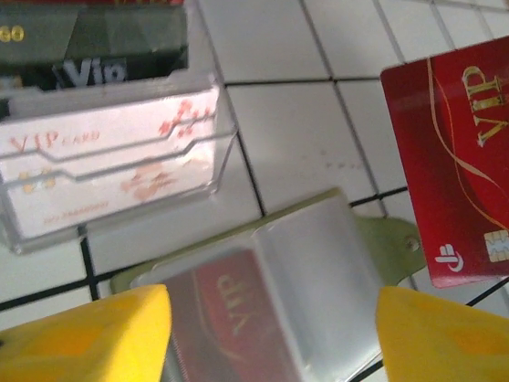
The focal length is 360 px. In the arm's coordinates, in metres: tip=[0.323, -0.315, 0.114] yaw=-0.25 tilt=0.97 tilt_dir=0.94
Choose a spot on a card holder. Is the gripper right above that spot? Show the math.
Card holder: pixel (77, 160)
Spot straight below the gripper: (174, 315)
Gap right in the picture ≈ -0.054 m
Gap up in the picture ≈ 0.058 m
Picture right, in the arm's axes = (cos(yaw), sin(yaw)) = (cos(-0.25), sin(-0.25)) = (0.969, -0.247)
Picture up, in the arm's axes = (-sin(yaw), cos(yaw)) = (0.247, 0.969)
Move = gap right · picture right + gap up · picture up = -0.054 · (0.969, -0.247) + 0.058 · (0.247, 0.969) = (-0.038, 0.070) m
Goal = tip + move = (0.323, -0.315) + (-0.038, 0.070) = (0.285, -0.245) m
Distance to move = √((-0.038)² + 0.070²) = 0.080 m
Lined up (within 0.02 m)? 0.080 ≥ 0.02, so no
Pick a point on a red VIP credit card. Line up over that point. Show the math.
Red VIP credit card: pixel (467, 108)
Spot straight below the gripper: (174, 315)
Gap right in the picture ≈ 0.071 m
Gap up in the picture ≈ 0.070 m
Picture right, in the arm's axes = (cos(yaw), sin(yaw)) = (cos(-0.25), sin(-0.25)) = (0.969, -0.247)
Picture up, in the arm's axes = (-sin(yaw), cos(yaw)) = (0.247, 0.969)
Move = gap right · picture right + gap up · picture up = 0.071 · (0.969, -0.247) + 0.070 · (0.247, 0.969) = (0.086, 0.050) m
Goal = tip + move = (0.323, -0.315) + (0.086, 0.050) = (0.409, -0.265) m
Distance to move = √(0.086² + 0.050²) = 0.099 m
Already lined up (within 0.02 m)? 0.099 ≥ 0.02, so no
